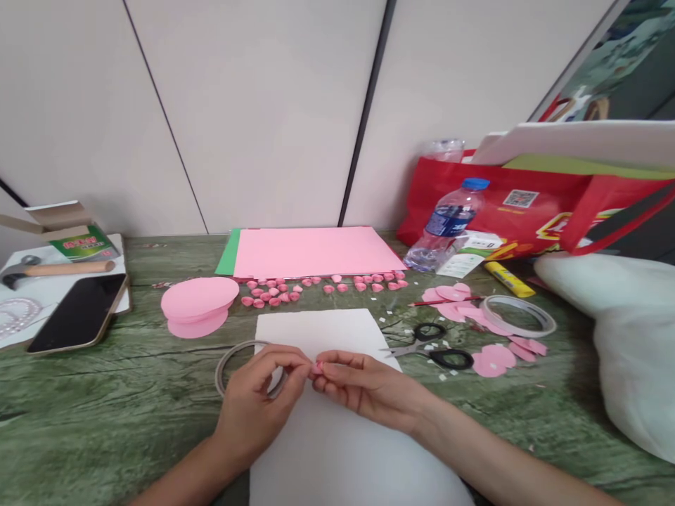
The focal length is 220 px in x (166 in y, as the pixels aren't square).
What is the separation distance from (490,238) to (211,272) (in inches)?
19.71

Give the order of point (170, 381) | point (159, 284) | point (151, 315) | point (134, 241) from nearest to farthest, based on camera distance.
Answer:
point (170, 381)
point (151, 315)
point (159, 284)
point (134, 241)

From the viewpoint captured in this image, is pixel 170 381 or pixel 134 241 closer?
pixel 170 381

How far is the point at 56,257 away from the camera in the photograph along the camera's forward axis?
1.106 feet

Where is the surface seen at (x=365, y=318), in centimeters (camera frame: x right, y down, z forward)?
(4.1, 13.5, 36.3)

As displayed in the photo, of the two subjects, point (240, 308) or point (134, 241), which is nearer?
point (240, 308)

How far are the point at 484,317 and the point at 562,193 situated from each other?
277 mm

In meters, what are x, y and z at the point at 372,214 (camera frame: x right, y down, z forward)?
(0.084, -0.133, 0.613)

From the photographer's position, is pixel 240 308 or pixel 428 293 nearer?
pixel 240 308

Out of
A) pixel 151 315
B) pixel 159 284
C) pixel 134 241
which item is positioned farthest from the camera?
pixel 134 241

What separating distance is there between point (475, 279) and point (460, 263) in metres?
0.08

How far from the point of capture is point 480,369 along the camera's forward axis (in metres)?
0.33

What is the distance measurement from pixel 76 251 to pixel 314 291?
0.44 metres

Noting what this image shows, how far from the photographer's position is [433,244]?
0.46 meters

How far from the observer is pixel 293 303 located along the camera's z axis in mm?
368

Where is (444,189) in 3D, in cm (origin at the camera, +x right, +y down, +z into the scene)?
(19.8, -16.1, 48.3)

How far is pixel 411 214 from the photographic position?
0.56 meters

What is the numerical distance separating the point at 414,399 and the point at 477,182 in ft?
1.22

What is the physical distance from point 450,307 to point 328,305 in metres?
0.20

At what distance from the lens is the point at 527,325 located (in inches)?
16.31

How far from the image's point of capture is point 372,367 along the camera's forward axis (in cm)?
24.9

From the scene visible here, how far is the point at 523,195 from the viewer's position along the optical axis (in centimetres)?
43.8

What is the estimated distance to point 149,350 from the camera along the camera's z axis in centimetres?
25.4
